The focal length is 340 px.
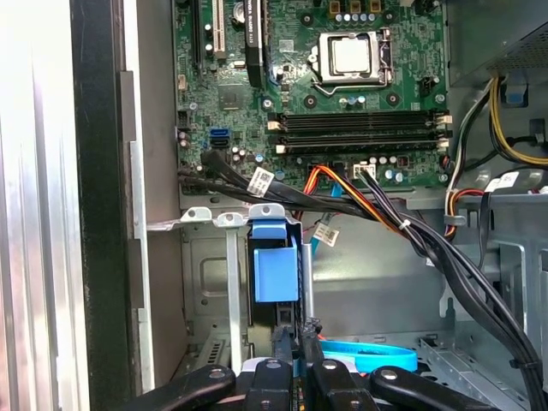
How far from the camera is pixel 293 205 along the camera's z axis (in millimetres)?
247

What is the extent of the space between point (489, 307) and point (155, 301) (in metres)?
0.213

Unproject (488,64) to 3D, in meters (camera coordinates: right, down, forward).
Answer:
(0.173, -0.117, 0.271)

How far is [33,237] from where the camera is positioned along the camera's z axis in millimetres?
318

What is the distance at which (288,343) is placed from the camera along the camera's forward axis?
0.494 feet

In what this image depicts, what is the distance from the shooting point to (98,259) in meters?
0.146

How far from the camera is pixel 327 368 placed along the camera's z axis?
0.354 feet

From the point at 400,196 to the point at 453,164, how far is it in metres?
0.054

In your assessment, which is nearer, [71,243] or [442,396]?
[442,396]

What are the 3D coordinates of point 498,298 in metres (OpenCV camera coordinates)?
(0.144, 0.057, 0.214)

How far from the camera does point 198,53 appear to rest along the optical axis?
29.8cm

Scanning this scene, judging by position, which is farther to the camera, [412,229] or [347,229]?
[347,229]

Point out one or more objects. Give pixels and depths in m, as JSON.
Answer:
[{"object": "disk", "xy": [274, 270], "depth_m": 0.166}]

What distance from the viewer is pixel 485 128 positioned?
1.034 ft

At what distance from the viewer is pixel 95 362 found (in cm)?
14.7

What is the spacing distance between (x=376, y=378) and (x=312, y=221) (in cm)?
17.7

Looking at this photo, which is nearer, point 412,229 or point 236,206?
point 412,229

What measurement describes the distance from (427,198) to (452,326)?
12.8 centimetres
